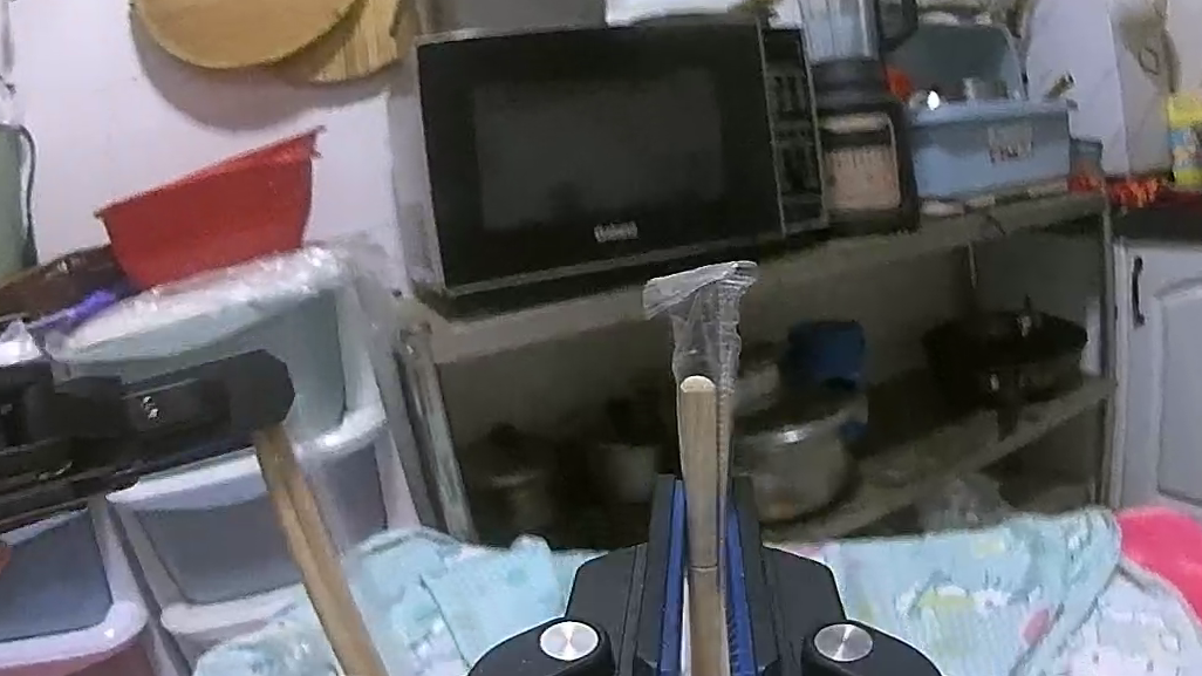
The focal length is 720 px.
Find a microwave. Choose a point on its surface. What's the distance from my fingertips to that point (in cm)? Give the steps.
Where the fingertips would meet: at (706, 521), depth ≈ 12.9 cm
Microwave: at (546, 154), depth ≈ 70.2 cm
Forward = object depth - fingertip depth = 70.2 - 12.9 = 57.3 cm
Right of the fingertips ≈ -15.6 cm
Down from the fingertips ≈ -20.7 cm
Straight-line distance = sqrt(forward^2 + right^2 + down^2) = sqrt(57.3^2 + (-15.6)^2 + (-20.7)^2) = 62.9 cm
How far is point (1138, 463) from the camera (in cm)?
122.5
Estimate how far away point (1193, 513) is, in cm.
112.2
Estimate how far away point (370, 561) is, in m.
0.595
